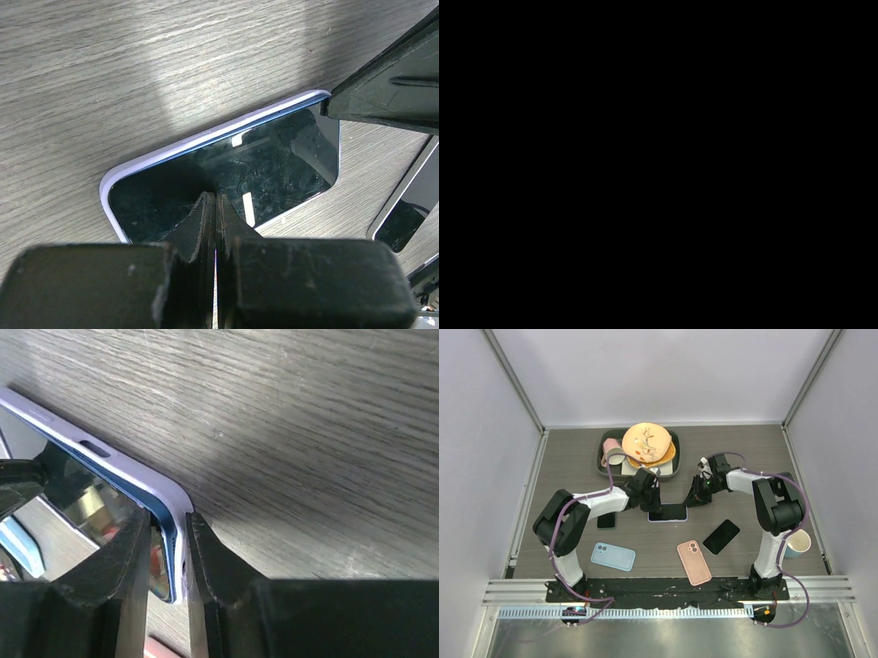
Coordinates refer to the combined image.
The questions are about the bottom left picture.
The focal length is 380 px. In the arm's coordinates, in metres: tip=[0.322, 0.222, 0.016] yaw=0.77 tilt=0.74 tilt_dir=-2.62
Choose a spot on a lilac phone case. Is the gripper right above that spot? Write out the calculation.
Lilac phone case: at (126, 470)
Spot straight below the gripper: (168, 520)
Gap right in the picture ≈ -0.025 m
Gap up in the picture ≈ 0.010 m
Picture right, in the arm's axes = (cos(yaw), sin(yaw)) = (cos(0.77), sin(0.77)) = (0.718, 0.696)
Picture up, in the arm's axes = (-sin(yaw), cos(yaw)) = (-0.696, 0.718)
Move = gap right × picture right + gap up × picture up = -0.025 × (0.718, 0.696) + 0.010 × (-0.696, 0.718) = (-0.025, -0.010) m
Goal = tip + move = (0.322, 0.222) + (-0.025, -0.010) = (0.297, 0.212) m
Distance to move = √((-0.025)² + (-0.010)²) = 0.027 m
Lined up (within 0.02 m)? 0.027 ≥ 0.02, so no
